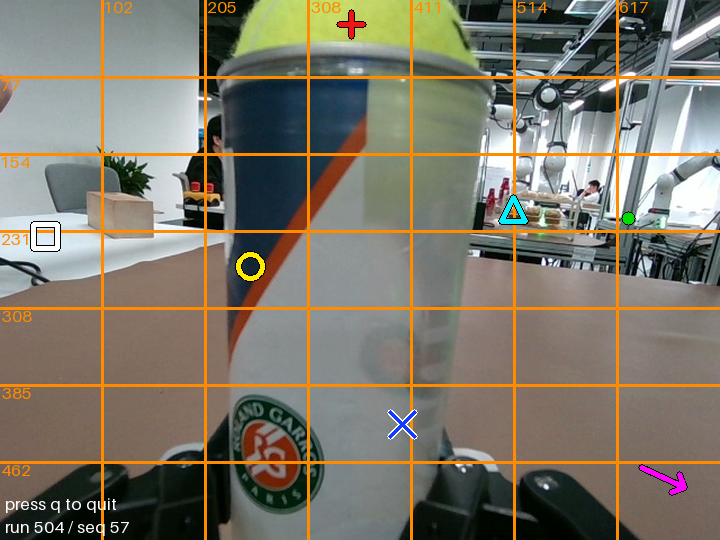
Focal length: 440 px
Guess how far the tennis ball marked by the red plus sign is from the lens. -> Approximately 80mm.
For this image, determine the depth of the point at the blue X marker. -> Approximately 100mm.
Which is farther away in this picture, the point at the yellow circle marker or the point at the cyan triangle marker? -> The point at the cyan triangle marker.
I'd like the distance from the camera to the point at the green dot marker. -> Approximately 1684mm.
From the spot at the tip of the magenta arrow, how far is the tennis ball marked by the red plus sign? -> Approximately 357mm.
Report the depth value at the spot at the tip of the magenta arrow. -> Approximately 290mm.
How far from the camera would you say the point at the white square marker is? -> Approximately 993mm.
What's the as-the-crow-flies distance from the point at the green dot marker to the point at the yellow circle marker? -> Approximately 1919mm.
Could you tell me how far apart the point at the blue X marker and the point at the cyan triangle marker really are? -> Approximately 2072mm.
